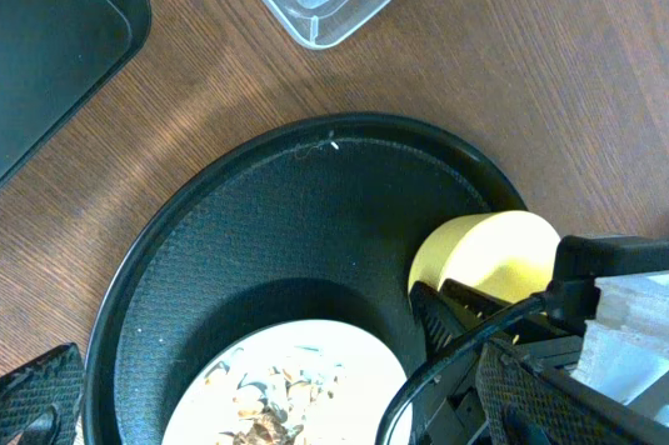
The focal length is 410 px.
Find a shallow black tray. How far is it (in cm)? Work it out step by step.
Location: (281, 240)
Edge pixels: (96, 320), (520, 200)
Size in the image = sqrt((520 - 96)^2 + (320 - 200)^2) = 441 px
Physical size ≈ 31.5 cm
Depth = focal length * physical size / size in the image = 410 * 31.5 / 441 = 29.3 cm
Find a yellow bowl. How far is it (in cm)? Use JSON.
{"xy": [490, 250], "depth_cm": 29.4}
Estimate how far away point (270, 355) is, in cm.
27.9
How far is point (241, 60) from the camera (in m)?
0.250
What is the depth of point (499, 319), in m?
0.196
